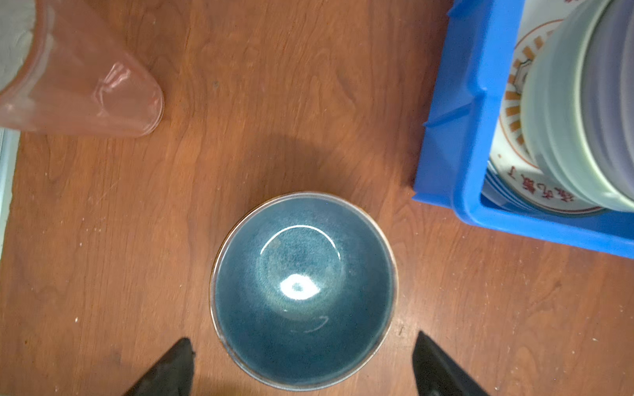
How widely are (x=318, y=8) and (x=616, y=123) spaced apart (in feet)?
0.746

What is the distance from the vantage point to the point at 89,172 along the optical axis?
0.759 ft

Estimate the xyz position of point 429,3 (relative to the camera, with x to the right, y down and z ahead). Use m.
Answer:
(0.107, -0.176, 0.262)

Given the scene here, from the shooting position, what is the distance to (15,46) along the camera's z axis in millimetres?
100

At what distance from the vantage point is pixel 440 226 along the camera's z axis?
280 millimetres

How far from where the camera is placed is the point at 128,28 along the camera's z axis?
228 millimetres

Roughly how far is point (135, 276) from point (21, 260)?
102 millimetres

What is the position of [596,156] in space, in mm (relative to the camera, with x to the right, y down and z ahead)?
(168, -24, 169)

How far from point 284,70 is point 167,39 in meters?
0.108

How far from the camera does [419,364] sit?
0.090 meters

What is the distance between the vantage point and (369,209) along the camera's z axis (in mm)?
269

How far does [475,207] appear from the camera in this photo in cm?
17.3

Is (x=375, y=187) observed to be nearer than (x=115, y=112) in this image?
No

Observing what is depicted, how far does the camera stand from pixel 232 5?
0.781 feet

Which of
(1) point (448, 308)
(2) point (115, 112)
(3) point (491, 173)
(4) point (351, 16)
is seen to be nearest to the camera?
(2) point (115, 112)

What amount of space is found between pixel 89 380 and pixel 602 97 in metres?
0.447

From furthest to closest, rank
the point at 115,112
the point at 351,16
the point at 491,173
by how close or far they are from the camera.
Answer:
the point at 351,16 > the point at 491,173 > the point at 115,112

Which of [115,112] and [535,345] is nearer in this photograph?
[115,112]

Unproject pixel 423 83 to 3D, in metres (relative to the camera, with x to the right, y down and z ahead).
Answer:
(0.104, -0.105, 0.267)

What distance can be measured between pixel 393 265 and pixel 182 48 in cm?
25.3

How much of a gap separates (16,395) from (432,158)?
43.9cm

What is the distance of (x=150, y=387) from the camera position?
6.9cm

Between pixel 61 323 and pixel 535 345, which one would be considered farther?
pixel 535 345
